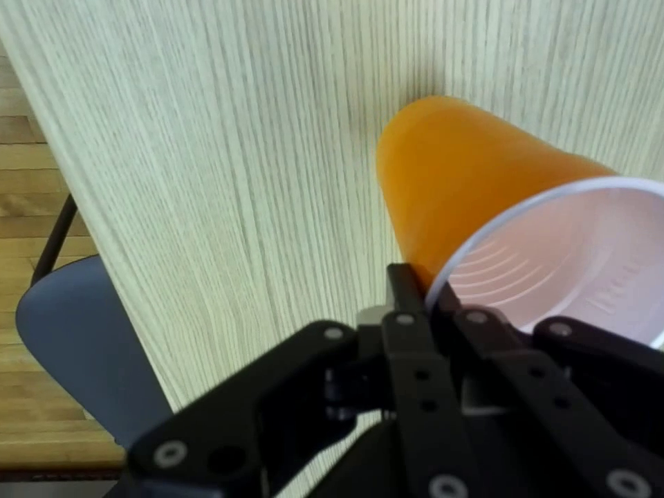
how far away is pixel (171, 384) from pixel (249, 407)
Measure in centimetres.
Around 32.7 centimetres, point to point.
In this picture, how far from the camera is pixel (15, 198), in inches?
The depth is 44.7 inches.
